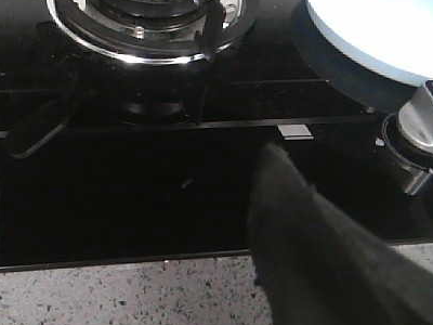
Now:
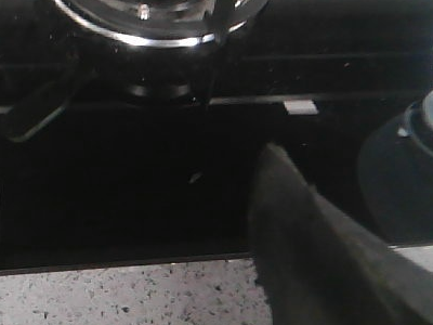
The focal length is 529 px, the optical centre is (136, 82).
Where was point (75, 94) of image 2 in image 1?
[75, 108]
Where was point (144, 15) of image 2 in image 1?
[139, 36]
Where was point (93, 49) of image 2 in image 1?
[92, 67]
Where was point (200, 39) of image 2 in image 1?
[192, 58]
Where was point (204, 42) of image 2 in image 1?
[195, 60]
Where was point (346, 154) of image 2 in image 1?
[327, 162]
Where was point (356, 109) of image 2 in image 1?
[336, 121]
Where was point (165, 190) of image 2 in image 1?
[158, 194]
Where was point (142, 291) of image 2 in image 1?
[137, 287]
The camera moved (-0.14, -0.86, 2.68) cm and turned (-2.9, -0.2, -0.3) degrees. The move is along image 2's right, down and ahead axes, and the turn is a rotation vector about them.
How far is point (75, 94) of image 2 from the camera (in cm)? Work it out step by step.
In image 1: (75, 108)
Lens distortion: small
With the camera's turn undone = (75, 108) rotated by (2.9, 0.2, 0.3) degrees = (77, 81)
Disparity in y = 81 - 94 = -13 px
Pixels from centre = 81 - 82 = -1 px
Depth = (focal length · move down - pixels from centre · move ahead) / disparity = (529 · (-0.86) - (-1) · 2.68) / (-13) = (-454.94 - (-2.68)) / (-13) = -452.26 / (-13) = 34.8 cm
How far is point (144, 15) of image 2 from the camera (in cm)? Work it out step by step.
In image 1: (139, 36)
Lens distortion: small
With the camera's turn undone = (139, 36) rotated by (2.9, 0.2, 0.3) degrees = (141, 9)
Disparity in y = 9 - 15 = -6 px, too small to triangulate
Estimated depth ≈ 38.1 cm
